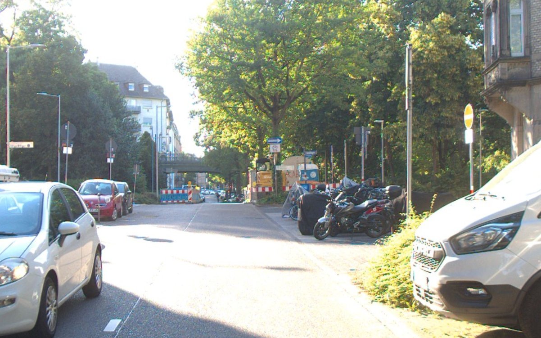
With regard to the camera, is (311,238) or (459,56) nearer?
(311,238)

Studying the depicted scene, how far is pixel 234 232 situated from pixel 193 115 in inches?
1394

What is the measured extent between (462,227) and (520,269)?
0.64 meters

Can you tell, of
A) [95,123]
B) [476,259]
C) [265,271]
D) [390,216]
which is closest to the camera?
[476,259]

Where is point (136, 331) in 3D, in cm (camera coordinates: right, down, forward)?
(-135, 156, 724)

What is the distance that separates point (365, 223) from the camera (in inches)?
733

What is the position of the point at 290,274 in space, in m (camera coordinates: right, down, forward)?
(0.31, 1.62, 11.71)

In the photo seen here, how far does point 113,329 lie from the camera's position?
7364mm

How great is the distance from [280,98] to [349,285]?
31.1 m

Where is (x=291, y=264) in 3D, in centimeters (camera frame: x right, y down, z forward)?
(38, 165, 1317)

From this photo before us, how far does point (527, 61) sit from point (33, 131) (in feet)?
129

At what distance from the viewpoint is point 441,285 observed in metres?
6.70

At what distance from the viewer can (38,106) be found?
55418mm

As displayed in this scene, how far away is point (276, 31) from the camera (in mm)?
35783

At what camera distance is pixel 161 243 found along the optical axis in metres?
17.2

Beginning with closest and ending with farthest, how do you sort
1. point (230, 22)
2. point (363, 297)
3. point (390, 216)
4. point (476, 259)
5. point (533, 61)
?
1. point (476, 259)
2. point (363, 297)
3. point (390, 216)
4. point (533, 61)
5. point (230, 22)

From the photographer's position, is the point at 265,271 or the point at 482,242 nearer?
the point at 482,242

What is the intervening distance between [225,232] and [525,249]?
15.0m

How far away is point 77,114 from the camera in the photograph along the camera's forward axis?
56021 millimetres

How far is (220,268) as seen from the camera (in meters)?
12.4

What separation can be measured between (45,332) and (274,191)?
34039 mm

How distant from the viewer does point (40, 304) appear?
6773mm

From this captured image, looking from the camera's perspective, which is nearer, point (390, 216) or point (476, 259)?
point (476, 259)
